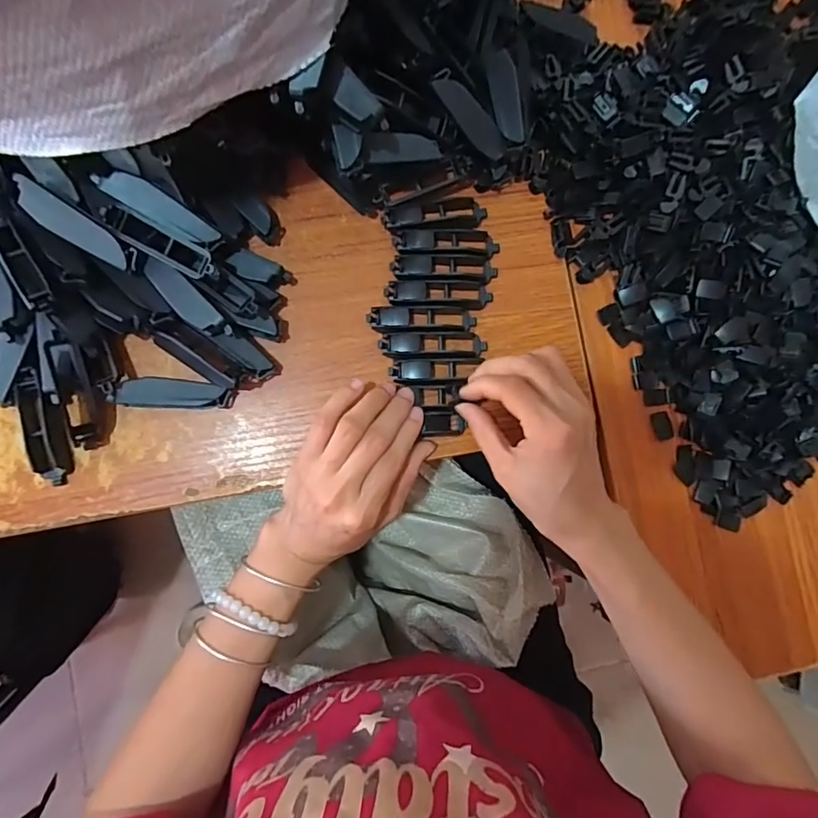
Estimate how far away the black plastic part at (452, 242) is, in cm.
35.1
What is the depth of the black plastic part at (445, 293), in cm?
34.9
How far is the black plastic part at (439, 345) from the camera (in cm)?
34.7
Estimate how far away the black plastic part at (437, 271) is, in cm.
35.0
